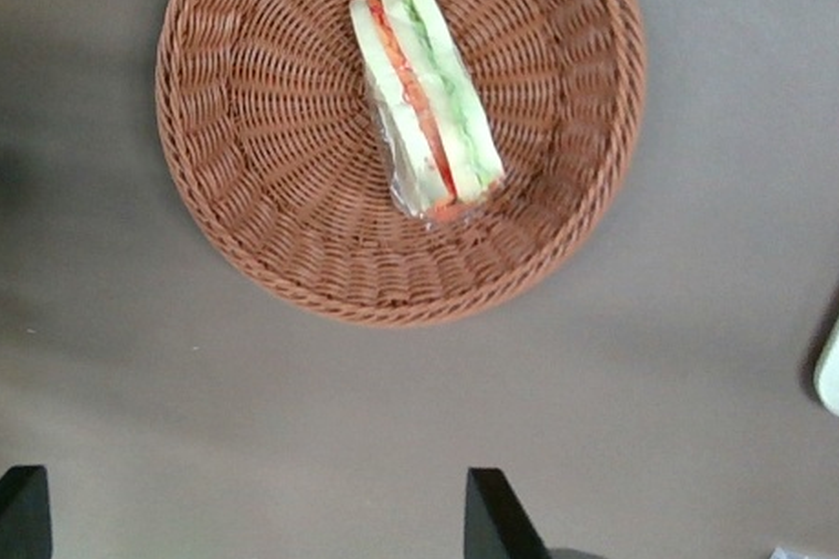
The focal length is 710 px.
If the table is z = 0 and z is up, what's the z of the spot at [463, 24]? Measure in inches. 0.7 inches
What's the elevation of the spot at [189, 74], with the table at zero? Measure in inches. 1.6 inches
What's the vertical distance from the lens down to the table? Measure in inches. 19.3 inches
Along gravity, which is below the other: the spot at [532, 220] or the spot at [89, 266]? the spot at [89, 266]
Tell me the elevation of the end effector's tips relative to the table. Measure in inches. 14.1 inches
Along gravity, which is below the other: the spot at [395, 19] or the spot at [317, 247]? the spot at [317, 247]
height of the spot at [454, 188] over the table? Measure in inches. 4.7 inches
